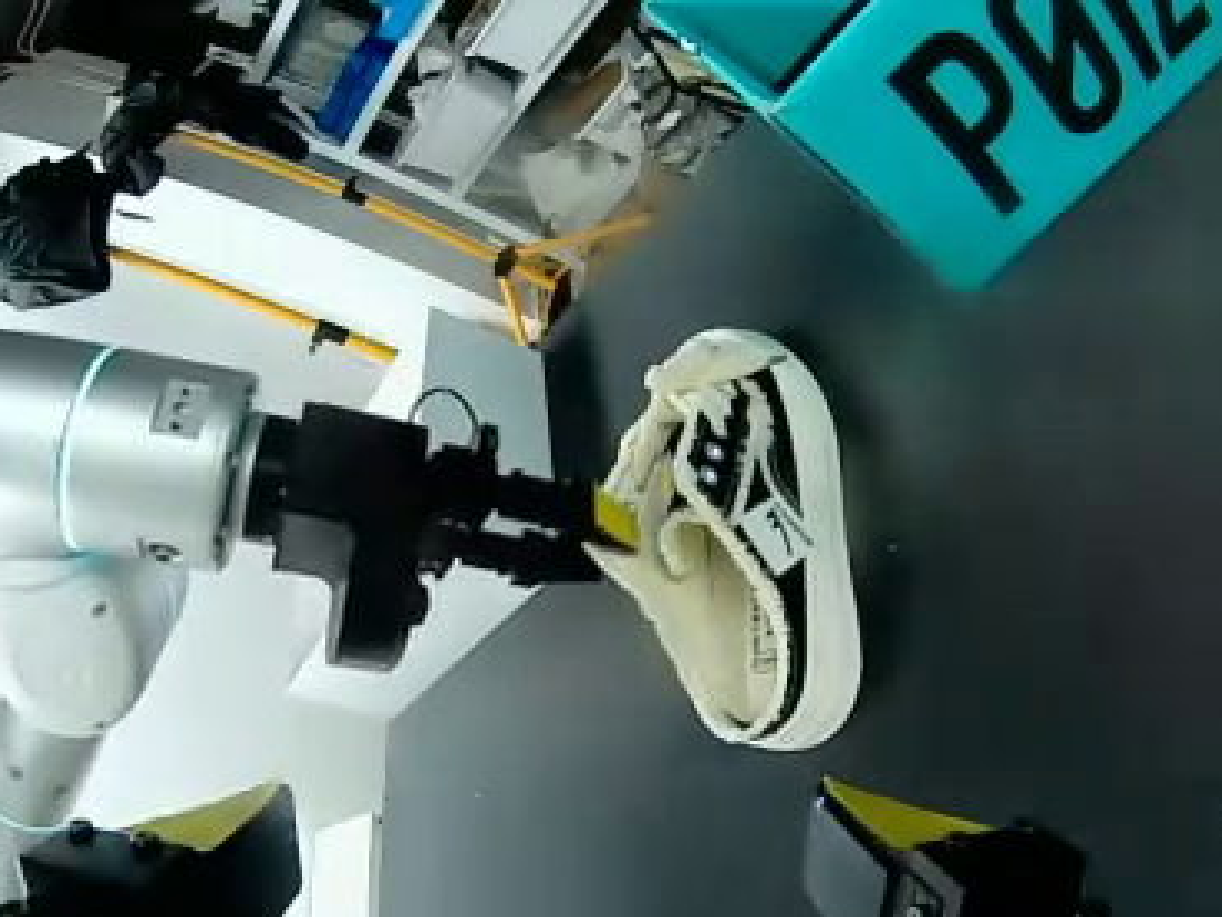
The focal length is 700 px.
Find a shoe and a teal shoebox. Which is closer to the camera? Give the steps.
Shoe: at (728, 473), depth ≈ 32.9 cm
Teal shoebox: at (891, 11), depth ≈ 18.6 cm
Compare the depths: 18.6 < 32.9
Closer: teal shoebox
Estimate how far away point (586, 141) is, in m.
2.25
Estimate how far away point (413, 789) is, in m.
0.73
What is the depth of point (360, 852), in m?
1.18
